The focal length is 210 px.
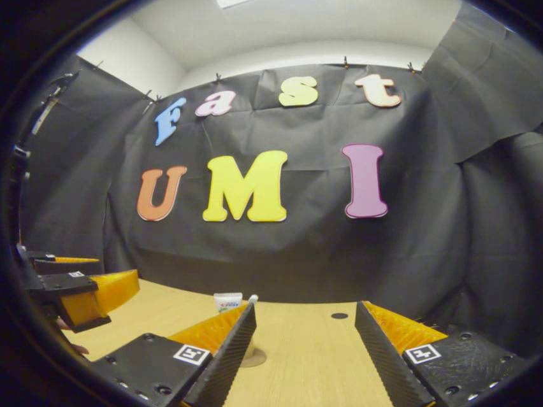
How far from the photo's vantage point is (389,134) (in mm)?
682

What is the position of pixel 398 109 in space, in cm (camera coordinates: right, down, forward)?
(54.3, -49.9, 69.7)

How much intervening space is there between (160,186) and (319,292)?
996mm

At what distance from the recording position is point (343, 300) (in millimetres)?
645

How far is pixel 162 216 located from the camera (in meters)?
0.957

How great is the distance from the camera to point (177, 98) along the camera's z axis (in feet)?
4.104

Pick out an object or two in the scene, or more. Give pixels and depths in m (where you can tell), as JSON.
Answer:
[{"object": "brown round coaster", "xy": [254, 358], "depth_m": 0.307}, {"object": "toothpaste tube", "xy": [228, 302]}]

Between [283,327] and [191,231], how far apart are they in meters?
0.606

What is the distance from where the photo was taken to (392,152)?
662mm

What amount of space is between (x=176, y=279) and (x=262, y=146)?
2.577ft

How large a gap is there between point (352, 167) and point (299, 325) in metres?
0.625

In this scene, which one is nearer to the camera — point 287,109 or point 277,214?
point 277,214

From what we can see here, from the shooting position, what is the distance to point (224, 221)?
0.840 m

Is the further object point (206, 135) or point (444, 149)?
point (206, 135)

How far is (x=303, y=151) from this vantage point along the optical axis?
820 mm

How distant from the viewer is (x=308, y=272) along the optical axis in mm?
694

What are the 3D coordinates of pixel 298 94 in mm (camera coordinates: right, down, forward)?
(114, -647, 922)
